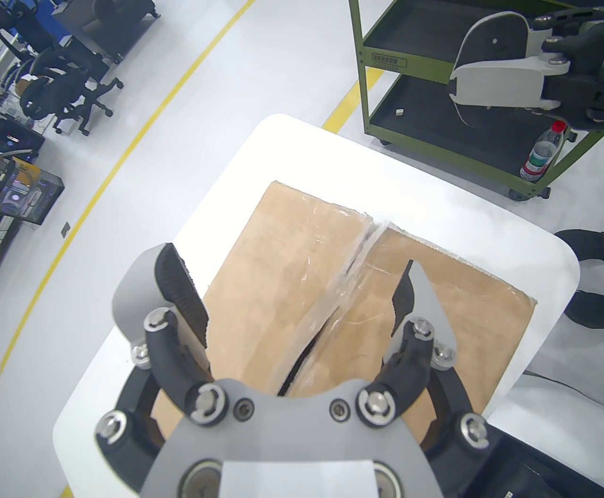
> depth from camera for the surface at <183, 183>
around 144.2 centimetres
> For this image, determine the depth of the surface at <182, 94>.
around 171.4 centimetres
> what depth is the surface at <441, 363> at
around 7.6 centimetres
